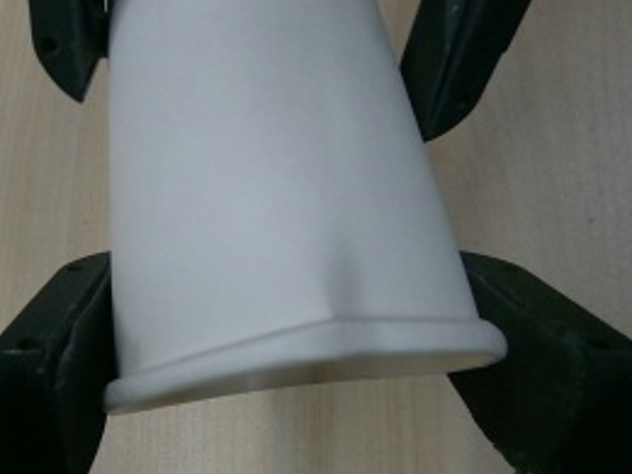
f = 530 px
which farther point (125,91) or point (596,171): Point (596,171).
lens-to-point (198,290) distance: 6.4 cm.
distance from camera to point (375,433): 15.6 cm.
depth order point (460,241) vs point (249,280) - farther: Point (460,241).
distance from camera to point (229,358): 5.9 cm.
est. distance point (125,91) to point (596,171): 14.4 cm.
